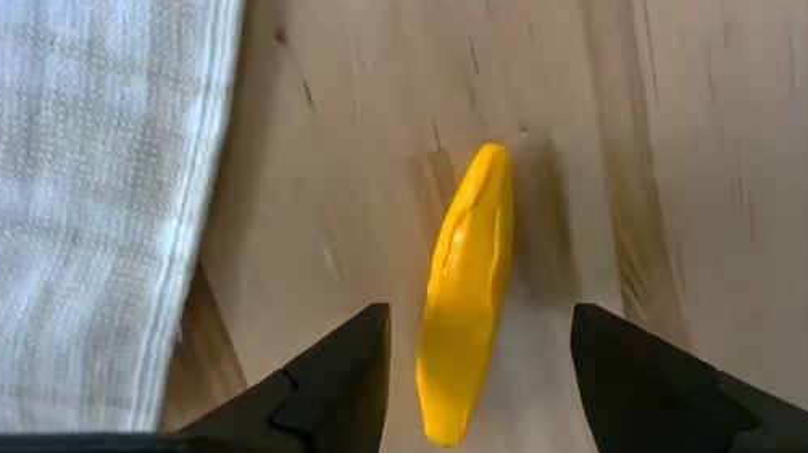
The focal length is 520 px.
Query: Along whichever side is longest, how long is the yellow banana, in centimeters? No need to be exact. Tell me briefly.
Result: About 6 centimeters, I think.
Query: From this vantage point, how far off is the yellow banana, in centimeters? No need to be exact. Answer in a sentence.
Result: That's 10 centimeters.
Query: Across, is the yellow banana bigger than 3.6 centimeters?
Result: No
Query: At what distance from the camera does the white checked cloth appear, in centimeters? No need to be exact. Answer in a sentence.
Result: Its depth is about 10 centimeters.
